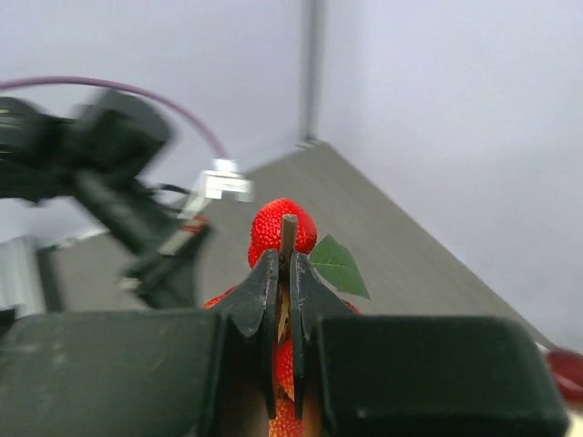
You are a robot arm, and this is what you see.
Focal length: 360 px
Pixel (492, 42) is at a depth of 50.3 cm.
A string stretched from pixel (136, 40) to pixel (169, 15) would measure 7.5 cm.
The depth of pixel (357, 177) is 89.7 cm.
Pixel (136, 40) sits 62.9 cm from the camera.
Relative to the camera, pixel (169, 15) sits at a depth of 63.2 cm.
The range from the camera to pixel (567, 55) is 43.4 cm.
